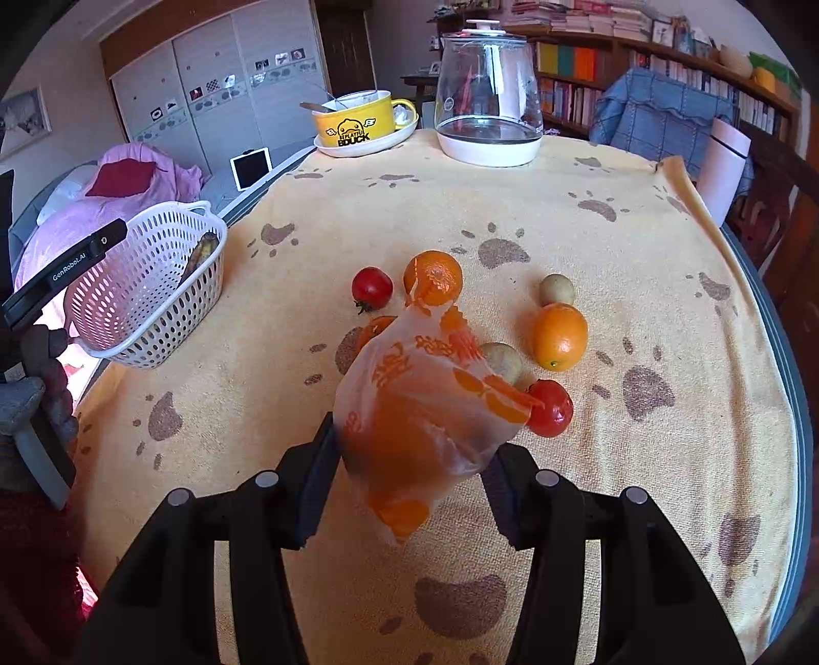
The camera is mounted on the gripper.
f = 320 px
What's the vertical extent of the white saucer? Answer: 3.2cm
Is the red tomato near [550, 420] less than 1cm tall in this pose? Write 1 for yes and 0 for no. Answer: 0
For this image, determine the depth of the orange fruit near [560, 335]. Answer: 16.1cm
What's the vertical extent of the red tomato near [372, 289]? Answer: 2.4cm
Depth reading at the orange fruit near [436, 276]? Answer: 19.8cm
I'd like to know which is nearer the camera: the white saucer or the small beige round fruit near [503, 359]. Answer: the small beige round fruit
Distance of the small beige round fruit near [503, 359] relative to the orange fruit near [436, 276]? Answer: 6.9cm
